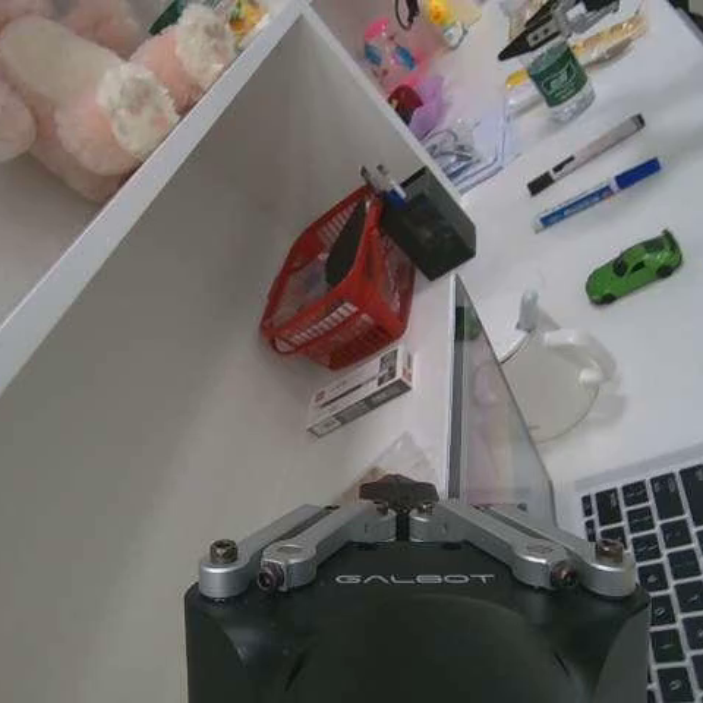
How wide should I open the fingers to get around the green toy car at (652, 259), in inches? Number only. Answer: 1.3
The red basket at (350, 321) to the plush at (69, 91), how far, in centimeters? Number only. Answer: 35.8
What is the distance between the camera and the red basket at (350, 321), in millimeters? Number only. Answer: 683
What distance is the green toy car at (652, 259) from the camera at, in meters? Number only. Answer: 0.477
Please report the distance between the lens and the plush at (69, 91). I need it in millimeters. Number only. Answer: 504
